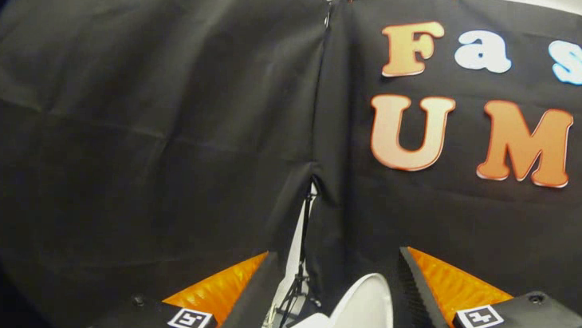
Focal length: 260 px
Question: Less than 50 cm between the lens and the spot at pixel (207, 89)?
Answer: no

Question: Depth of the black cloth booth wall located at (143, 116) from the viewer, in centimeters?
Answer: Somewhere near 58.6 cm.

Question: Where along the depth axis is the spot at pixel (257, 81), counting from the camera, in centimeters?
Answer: Its depth is about 86.5 cm.

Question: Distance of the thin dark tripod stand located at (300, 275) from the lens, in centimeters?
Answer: The camera is 129.6 cm from the thin dark tripod stand located at (300, 275).

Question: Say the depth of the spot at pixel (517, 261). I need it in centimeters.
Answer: Approximately 59.8 cm.

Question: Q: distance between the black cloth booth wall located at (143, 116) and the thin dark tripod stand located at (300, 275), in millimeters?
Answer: It comes to 1176 mm.

